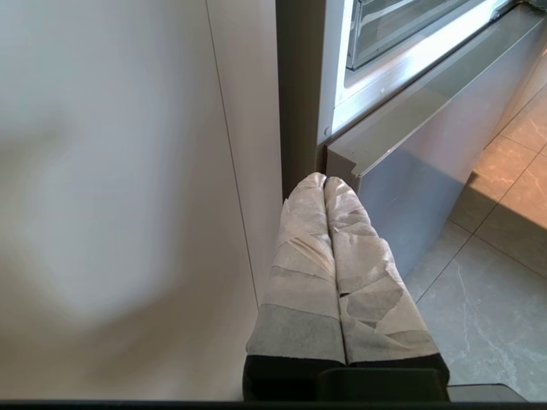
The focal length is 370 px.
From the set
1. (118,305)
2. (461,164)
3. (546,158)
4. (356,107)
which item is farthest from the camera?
(546,158)

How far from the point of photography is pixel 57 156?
0.713 feet

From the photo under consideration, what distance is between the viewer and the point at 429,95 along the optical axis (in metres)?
0.47

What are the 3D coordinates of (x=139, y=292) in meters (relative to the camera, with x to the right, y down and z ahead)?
(-0.119, 0.078, 0.337)

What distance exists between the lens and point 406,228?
70.9cm

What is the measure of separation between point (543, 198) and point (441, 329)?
692 millimetres

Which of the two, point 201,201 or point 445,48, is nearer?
point 201,201

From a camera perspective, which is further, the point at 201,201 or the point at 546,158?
the point at 546,158

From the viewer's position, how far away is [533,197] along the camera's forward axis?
1.33 metres

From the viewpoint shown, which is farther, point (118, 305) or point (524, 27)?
point (524, 27)

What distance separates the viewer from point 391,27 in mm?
429

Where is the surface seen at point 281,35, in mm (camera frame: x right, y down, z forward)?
(8, -151, 331)

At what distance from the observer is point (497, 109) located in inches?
29.36

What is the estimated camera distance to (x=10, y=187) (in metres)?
0.21

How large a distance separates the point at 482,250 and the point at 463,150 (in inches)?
25.15

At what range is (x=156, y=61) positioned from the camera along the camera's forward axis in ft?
0.75

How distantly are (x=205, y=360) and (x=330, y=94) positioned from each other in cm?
39.8

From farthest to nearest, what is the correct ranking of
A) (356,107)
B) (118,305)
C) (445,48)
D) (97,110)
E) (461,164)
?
(461,164)
(445,48)
(356,107)
(118,305)
(97,110)

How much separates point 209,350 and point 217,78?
390 mm

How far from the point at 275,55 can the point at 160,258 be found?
199 millimetres

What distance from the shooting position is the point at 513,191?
1.34 metres

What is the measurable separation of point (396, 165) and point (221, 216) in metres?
0.22

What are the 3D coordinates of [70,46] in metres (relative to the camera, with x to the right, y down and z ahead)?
(-0.102, -0.080, 0.192)
